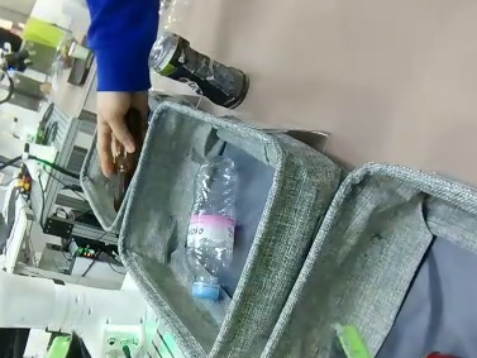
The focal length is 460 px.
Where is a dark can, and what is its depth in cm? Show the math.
Position in the image: (214, 80)
Edges: (153, 46), (244, 95)
Apparent size = √((244 - 153)² + (95 - 46)²) = 103 px
Real size ≈ 14.1 cm
Distance from the camera = focal length × real size / apparent size = 460 × 14.1 / 103 = 63.0 cm
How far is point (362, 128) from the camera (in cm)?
41.7
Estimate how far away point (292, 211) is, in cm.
36.4
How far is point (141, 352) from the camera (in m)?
0.96
